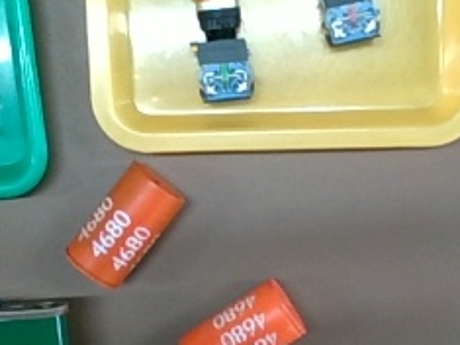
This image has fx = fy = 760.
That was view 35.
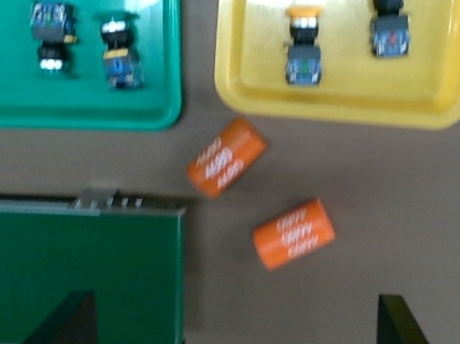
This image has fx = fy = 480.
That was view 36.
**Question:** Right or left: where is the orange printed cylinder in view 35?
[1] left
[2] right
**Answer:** 1

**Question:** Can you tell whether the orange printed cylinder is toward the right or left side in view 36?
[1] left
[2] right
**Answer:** 2

